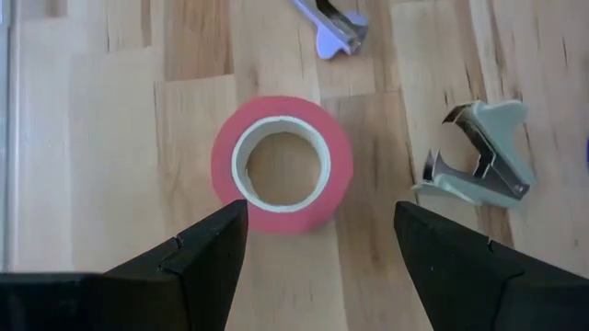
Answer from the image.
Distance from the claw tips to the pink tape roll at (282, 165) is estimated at 5cm.
